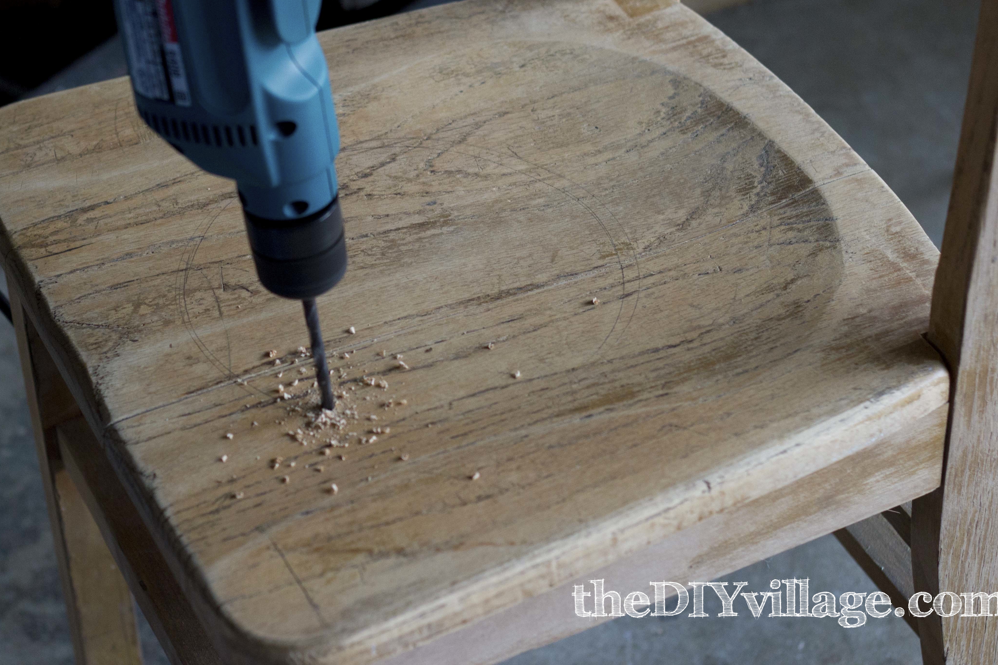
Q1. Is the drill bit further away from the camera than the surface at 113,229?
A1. No

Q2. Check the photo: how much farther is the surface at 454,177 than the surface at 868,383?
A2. 186 mm

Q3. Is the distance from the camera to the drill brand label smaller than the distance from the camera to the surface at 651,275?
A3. Yes

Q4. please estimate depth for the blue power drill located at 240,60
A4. 809 mm

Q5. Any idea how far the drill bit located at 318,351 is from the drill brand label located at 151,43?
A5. 195 mm

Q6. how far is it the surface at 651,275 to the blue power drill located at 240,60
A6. 309 mm

